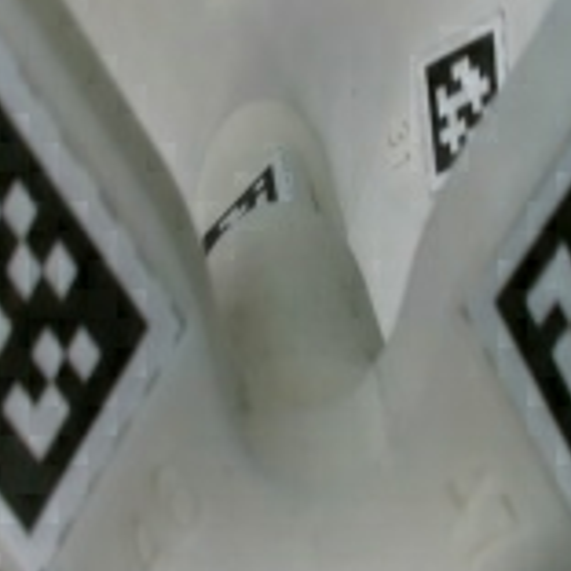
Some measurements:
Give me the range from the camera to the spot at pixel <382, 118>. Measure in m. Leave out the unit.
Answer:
0.172
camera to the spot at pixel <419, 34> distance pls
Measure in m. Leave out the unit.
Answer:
0.170
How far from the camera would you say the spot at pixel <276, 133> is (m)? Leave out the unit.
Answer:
0.159
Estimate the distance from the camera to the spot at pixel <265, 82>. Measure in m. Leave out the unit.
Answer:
0.164
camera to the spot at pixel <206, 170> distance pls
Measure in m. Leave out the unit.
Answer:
0.163
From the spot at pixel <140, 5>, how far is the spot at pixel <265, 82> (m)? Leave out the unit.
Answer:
0.036
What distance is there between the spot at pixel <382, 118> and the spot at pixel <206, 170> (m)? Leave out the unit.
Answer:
0.052
